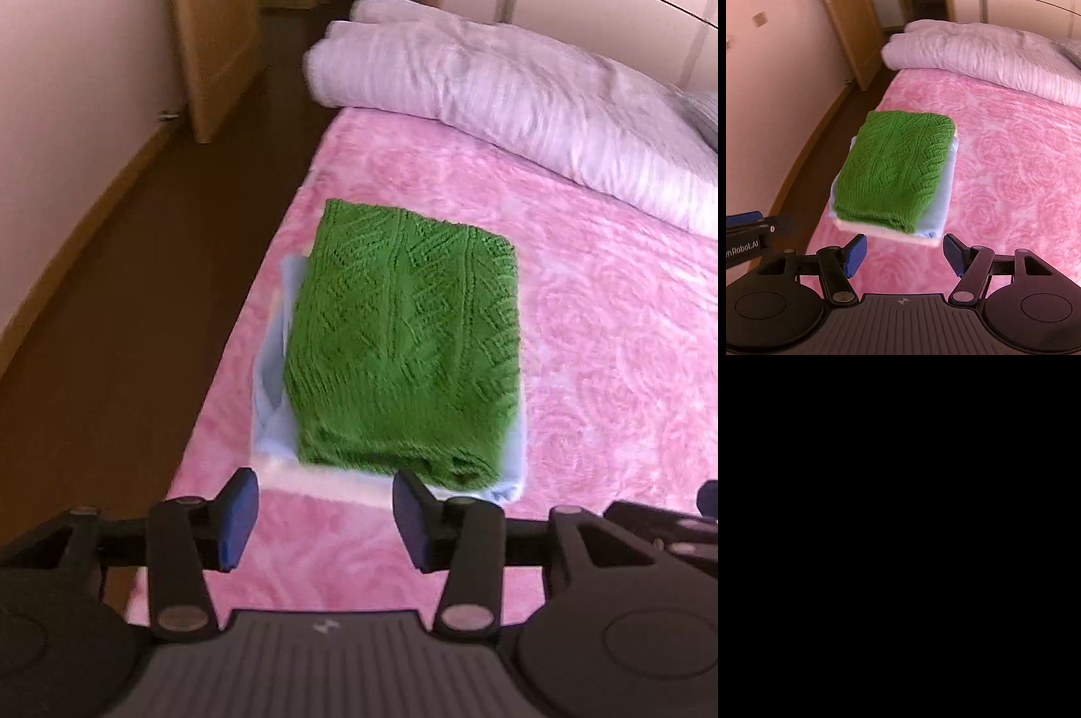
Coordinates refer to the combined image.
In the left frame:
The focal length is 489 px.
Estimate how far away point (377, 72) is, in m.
0.737
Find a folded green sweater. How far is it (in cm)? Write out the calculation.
Pixel: (400, 344)
Endpoints: (292, 325), (517, 365)
Size in pixels = √((517 − 292)² + (365 − 325)²) = 229 px
Physical size ≈ 19.4 cm
Depth = focal length × physical size / size in pixels = 489 × 19.4 / 229 = 41.4 cm
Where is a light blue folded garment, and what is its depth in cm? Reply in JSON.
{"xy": [270, 396], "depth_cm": 39.4}
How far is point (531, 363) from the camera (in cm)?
52.0
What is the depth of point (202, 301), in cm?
135.1
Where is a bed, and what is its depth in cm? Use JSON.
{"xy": [660, 370], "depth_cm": 52.8}
